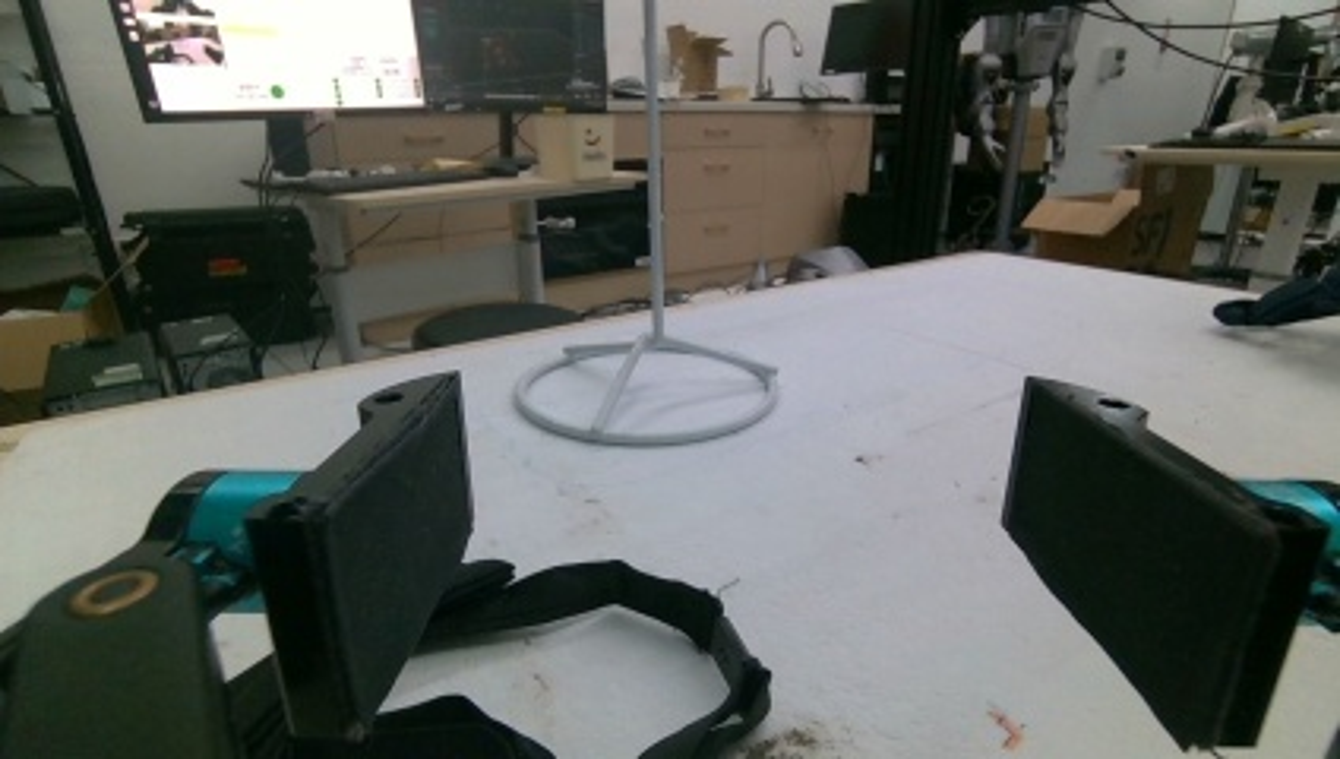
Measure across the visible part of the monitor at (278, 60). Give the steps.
Actual size ≈ 57.2 cm
Edges: (127, 60), (415, 60)
Size in the image = 415 - 127 = 288 px
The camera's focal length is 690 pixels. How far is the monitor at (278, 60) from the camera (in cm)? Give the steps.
Depth = focal length * actual size / size in the image = 690 * 57.2 / 288 = 137.0 cm
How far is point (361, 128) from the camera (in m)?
2.25
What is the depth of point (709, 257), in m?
3.22
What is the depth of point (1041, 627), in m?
0.20
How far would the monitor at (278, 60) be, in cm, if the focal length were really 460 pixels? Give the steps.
Depth = focal length * actual size / size in the image = 460 * 57.2 / 288 = 91.4 cm
